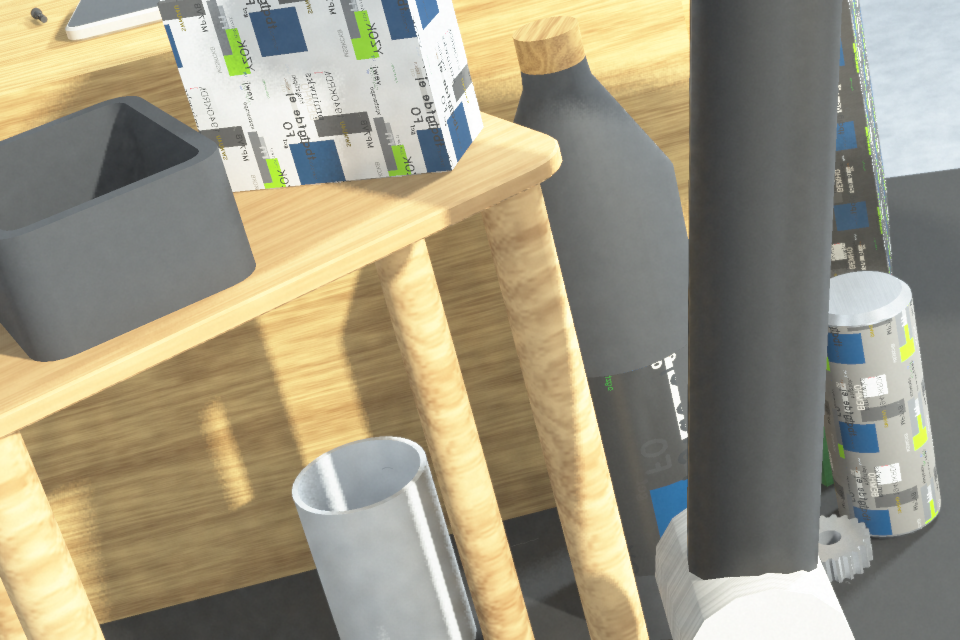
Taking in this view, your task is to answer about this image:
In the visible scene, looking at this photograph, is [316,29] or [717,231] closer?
[717,231]

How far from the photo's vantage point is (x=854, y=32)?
3.432 ft

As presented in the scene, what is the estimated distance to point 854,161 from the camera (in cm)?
106.2

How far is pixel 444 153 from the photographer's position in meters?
0.683

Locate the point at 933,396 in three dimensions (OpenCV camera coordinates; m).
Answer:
(0.264, 0.045, 1.034)

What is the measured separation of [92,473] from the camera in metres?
0.985

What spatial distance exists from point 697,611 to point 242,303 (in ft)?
0.626

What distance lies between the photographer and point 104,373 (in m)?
0.604

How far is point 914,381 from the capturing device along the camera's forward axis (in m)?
0.887

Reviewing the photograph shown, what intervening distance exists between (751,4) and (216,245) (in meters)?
0.215

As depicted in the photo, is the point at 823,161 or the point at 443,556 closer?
the point at 823,161

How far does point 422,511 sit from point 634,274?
0.556 ft

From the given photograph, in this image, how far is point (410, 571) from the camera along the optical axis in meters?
0.883

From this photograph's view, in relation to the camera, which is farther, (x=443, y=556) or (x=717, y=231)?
(x=443, y=556)

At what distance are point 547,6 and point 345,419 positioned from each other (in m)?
0.256

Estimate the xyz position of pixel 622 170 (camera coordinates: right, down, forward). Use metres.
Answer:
(0.064, -0.067, 0.795)

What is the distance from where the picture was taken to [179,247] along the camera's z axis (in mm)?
624

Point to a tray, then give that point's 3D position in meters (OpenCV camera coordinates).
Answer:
(115, 235), at (-0.125, -0.029, 0.612)
